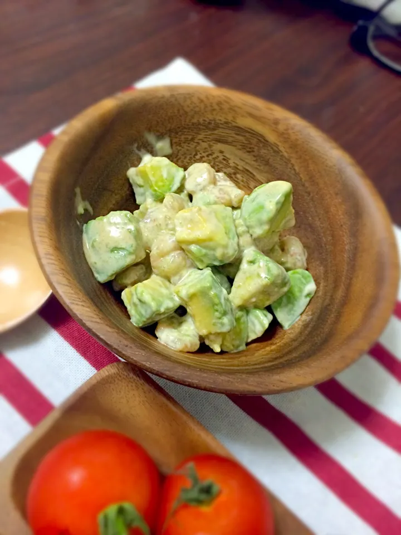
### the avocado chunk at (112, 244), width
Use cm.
2.3 cm

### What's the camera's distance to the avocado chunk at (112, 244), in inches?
9.7 in

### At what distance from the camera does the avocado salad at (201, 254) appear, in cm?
24.5 cm

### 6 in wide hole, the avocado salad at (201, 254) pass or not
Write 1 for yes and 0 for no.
1

